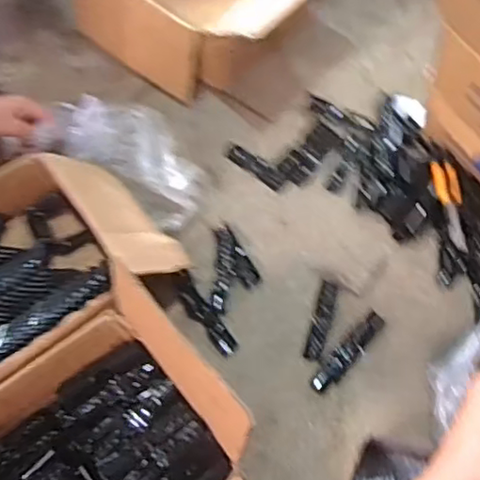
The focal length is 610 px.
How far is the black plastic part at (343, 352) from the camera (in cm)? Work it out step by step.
Opposite edges: (378, 315), (313, 390)
True size ~ 15.1 cm
Apparent size = sqrt((378 - 313)**2 + (390 - 315)**2) = 99 px
Depth = focal length * true size / apparent size = 610 * 15.1 / 99 = 93.0 cm
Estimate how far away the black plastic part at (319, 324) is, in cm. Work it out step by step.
Opposite edges: (332, 279), (311, 361)
True size ~ 13.3 cm
Apparent size = sqrt((332 - 311)**2 + (361 - 279)**2) = 85 px
Depth = focal length * true size / apparent size = 610 * 13.3 / 85 = 95.4 cm
